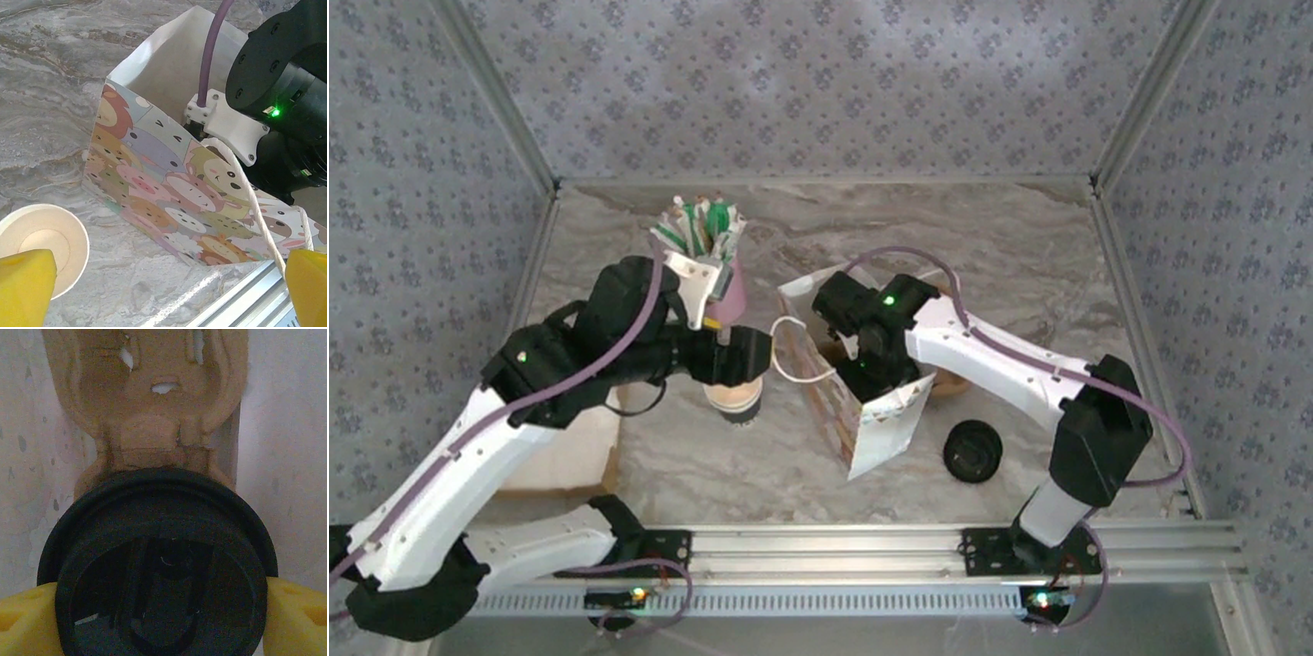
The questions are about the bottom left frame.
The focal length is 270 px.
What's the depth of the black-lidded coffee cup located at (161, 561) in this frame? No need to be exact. 0.08 m
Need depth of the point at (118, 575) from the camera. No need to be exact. 0.08 m
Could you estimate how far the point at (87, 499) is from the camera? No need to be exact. 0.09 m
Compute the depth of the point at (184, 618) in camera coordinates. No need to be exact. 0.08 m
